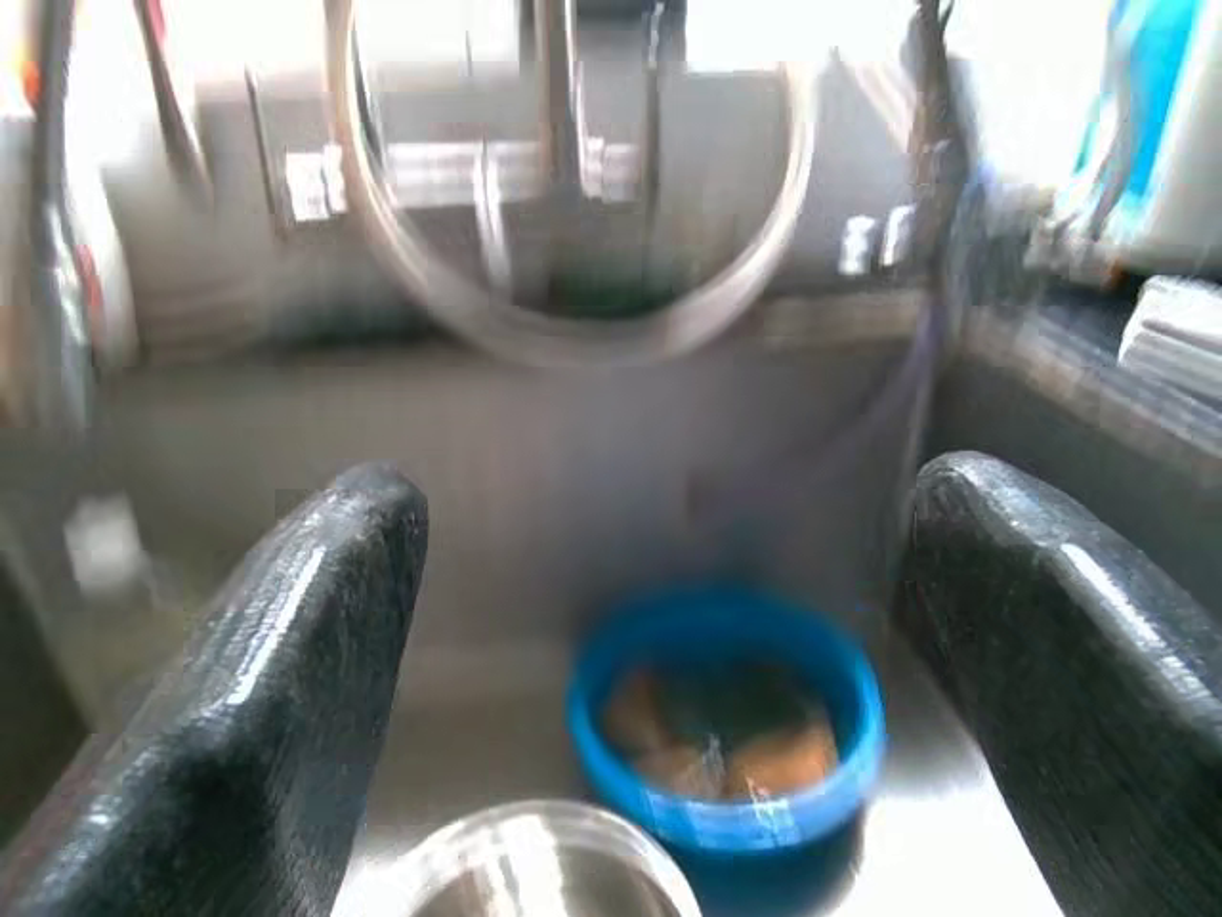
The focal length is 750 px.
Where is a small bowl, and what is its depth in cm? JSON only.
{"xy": [684, 625], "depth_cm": 45.0}
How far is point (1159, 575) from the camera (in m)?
0.067
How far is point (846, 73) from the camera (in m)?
0.385
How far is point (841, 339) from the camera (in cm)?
40.6
